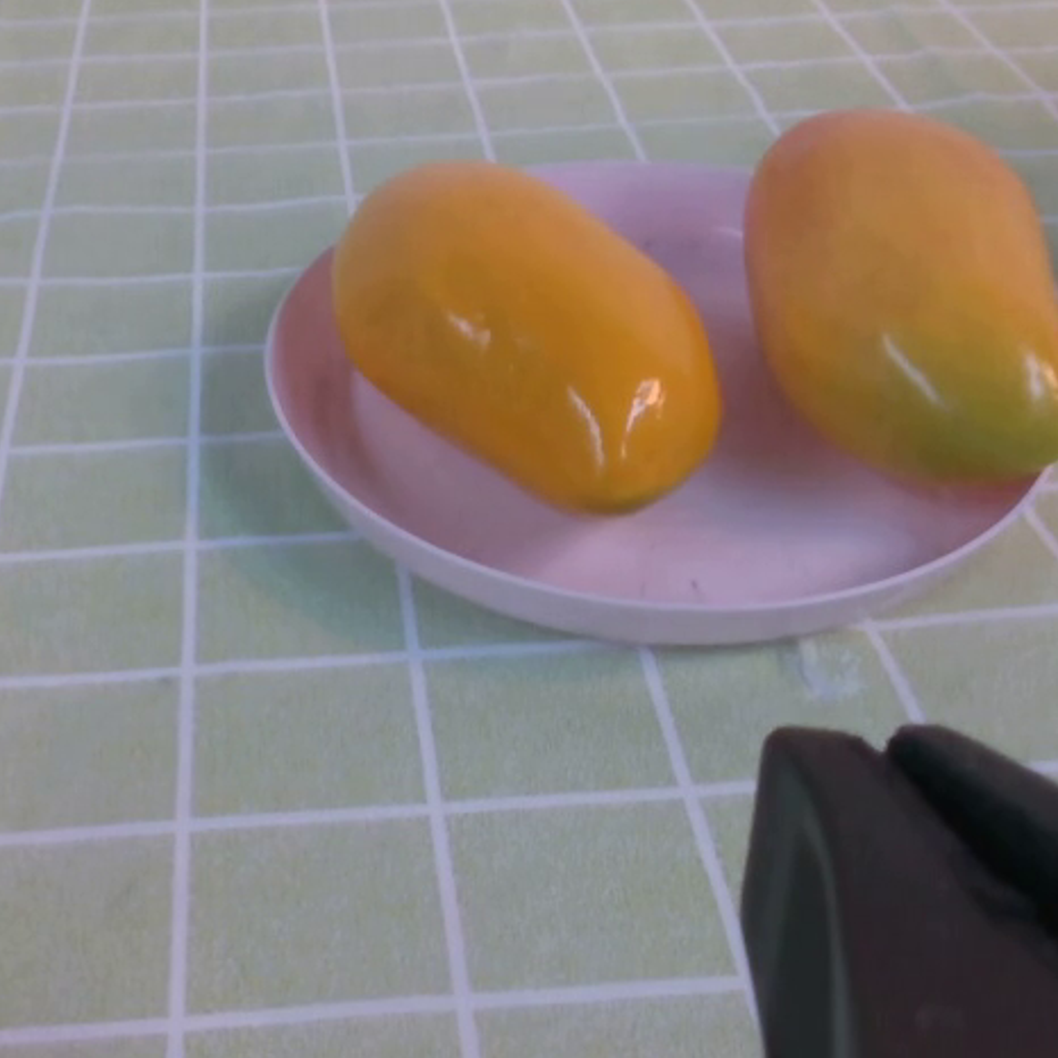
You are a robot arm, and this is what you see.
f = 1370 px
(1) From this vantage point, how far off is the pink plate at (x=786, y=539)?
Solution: Approximately 31.4 centimeters
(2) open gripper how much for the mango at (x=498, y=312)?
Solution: Approximately 6.0 centimeters
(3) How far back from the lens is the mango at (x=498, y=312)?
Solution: Approximately 30.2 centimeters
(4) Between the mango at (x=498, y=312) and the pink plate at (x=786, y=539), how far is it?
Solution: Approximately 8.4 centimeters
